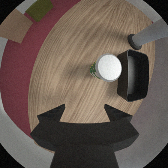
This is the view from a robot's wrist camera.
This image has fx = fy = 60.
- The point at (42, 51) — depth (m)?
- 0.221 m.
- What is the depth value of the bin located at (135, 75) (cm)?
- 23.0 cm.
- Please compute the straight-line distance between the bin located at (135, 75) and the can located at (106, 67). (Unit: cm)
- 24.0 cm.
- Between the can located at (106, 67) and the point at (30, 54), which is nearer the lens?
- The can located at (106, 67).
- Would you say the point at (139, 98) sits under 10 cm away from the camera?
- Nope.
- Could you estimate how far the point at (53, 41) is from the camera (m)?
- 0.213 m.
